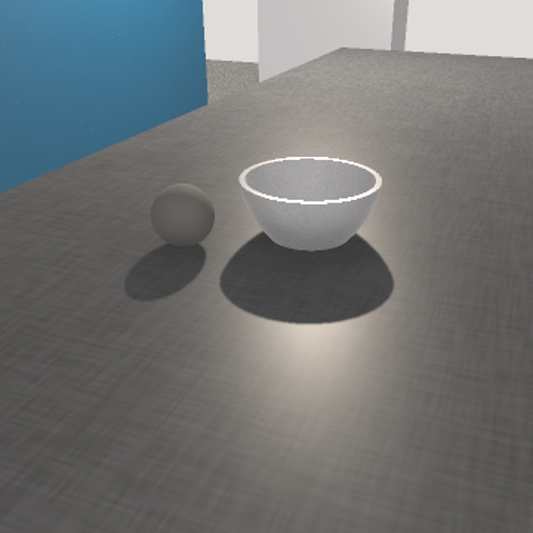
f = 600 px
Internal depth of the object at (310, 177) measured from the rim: 3.5 cm
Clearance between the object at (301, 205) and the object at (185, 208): 2.0 cm
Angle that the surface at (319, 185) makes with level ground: 65°
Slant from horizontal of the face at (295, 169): 78°
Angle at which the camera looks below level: 27°
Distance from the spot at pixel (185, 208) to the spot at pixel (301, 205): 7.0 cm
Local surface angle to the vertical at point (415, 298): 90°
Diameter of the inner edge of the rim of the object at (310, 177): 8.5 cm
